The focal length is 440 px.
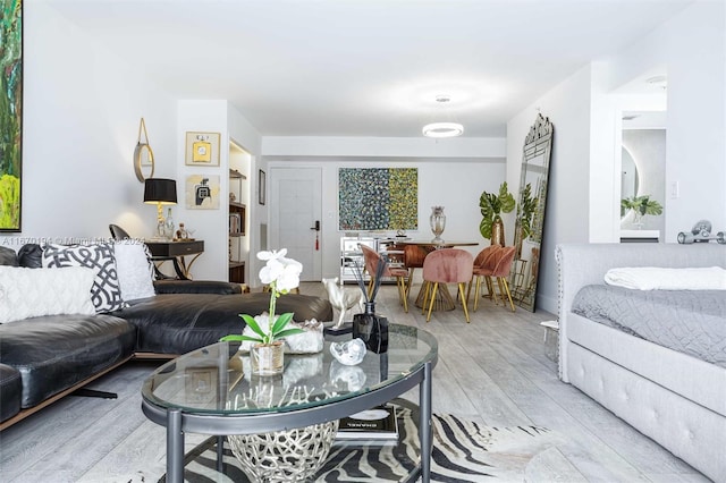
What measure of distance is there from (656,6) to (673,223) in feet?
5.20

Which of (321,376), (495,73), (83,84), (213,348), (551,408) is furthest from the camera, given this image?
(495,73)

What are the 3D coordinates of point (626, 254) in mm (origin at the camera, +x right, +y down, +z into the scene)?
(1492, 74, 2518)

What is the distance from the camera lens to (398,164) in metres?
8.21

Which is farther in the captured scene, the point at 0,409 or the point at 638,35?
the point at 638,35

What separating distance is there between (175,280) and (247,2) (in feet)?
7.03

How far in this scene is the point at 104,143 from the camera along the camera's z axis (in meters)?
3.87

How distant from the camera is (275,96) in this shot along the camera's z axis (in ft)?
17.4

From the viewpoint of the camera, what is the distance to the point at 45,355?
5.74ft

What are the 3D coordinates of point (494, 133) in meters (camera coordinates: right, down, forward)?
(2.11, -1.74, 7.15)

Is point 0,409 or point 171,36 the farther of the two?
point 171,36

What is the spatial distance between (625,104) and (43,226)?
503cm

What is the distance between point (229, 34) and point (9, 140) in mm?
1753

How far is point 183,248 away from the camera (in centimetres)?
426

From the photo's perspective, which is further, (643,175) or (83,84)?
(643,175)

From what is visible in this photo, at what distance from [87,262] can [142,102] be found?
102 inches

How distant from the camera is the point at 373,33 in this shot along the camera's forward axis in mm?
3592

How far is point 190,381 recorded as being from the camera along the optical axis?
125 cm

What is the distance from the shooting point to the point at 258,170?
285 inches

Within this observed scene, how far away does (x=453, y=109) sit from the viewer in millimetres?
5766

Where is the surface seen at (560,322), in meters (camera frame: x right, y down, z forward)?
(1.15, 0.47, 2.59)

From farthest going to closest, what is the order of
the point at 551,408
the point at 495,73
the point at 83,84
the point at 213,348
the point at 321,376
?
the point at 495,73 → the point at 83,84 → the point at 551,408 → the point at 213,348 → the point at 321,376

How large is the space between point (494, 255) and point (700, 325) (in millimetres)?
3649
